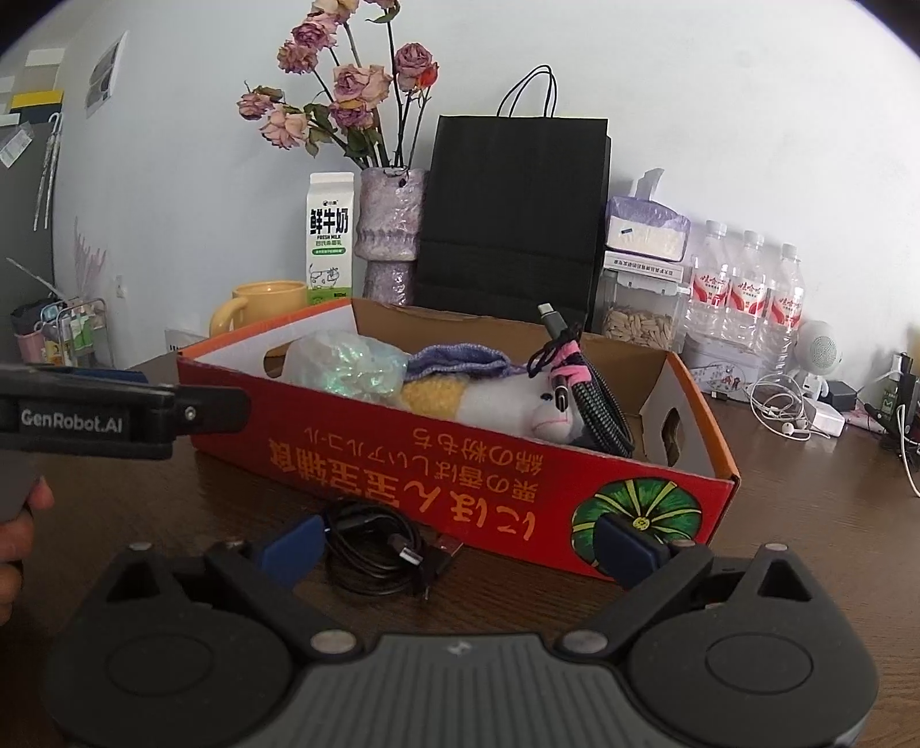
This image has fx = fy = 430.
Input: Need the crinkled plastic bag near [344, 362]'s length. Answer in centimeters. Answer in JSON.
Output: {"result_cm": 6.6}
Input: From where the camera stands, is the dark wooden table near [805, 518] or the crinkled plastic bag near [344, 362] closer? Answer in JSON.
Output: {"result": "crinkled plastic bag"}
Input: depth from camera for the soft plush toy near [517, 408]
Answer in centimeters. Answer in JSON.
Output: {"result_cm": 22.6}
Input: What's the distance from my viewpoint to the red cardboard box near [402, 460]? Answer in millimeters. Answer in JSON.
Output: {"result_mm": 199}
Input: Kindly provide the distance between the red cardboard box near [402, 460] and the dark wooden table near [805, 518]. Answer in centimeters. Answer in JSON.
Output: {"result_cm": 30.2}
